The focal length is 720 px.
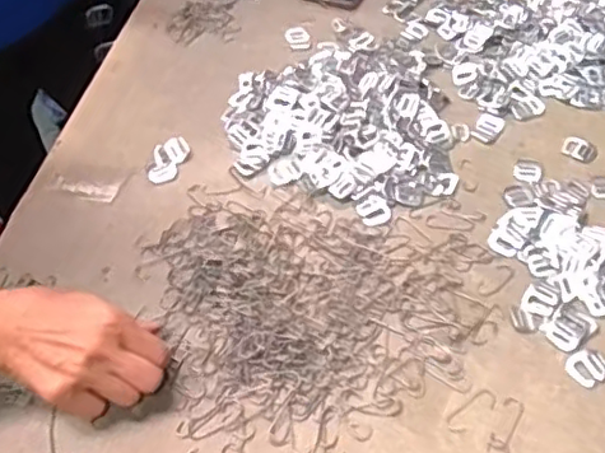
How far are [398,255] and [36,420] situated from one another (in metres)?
0.308

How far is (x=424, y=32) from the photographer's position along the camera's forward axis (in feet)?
2.786

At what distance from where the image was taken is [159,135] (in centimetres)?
74.3

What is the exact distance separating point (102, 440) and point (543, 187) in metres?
0.434

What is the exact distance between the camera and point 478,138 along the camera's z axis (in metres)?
0.723

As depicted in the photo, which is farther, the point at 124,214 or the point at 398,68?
the point at 398,68

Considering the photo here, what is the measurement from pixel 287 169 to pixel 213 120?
0.110 metres

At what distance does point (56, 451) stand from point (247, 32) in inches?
20.75

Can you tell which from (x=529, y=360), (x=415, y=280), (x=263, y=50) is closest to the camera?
(x=529, y=360)

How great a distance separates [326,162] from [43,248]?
0.264 m

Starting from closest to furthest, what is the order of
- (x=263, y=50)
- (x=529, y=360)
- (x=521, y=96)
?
(x=529, y=360)
(x=521, y=96)
(x=263, y=50)

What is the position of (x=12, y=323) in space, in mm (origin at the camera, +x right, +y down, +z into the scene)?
(-194, 65, 510)

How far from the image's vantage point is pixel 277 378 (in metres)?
0.553

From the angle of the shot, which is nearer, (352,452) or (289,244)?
(352,452)

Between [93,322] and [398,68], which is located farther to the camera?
[398,68]

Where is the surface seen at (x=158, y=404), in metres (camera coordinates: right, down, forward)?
(-0.105, 0.130, 0.552)

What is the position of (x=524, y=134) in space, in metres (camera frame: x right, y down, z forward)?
(0.227, -0.095, 0.725)

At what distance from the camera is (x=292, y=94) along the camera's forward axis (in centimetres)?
76.8

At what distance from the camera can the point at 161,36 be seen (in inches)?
34.31

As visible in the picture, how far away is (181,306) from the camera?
605mm

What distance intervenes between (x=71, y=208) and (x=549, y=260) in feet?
1.422

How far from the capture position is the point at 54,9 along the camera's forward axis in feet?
3.401

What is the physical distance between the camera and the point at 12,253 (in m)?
0.652
